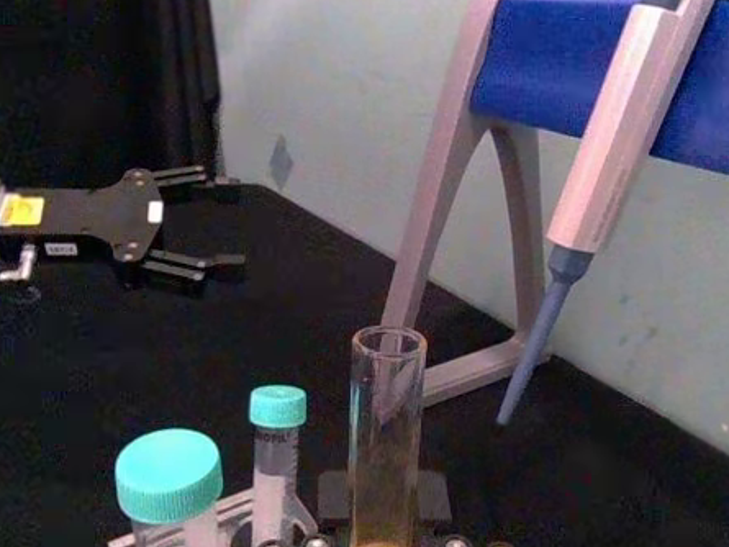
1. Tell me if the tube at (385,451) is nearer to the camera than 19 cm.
yes
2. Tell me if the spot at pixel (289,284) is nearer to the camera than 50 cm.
no
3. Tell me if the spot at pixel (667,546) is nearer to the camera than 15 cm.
no
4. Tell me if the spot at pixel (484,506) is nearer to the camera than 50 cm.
yes
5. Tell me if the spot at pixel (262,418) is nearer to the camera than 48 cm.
yes
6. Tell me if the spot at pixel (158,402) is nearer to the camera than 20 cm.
no
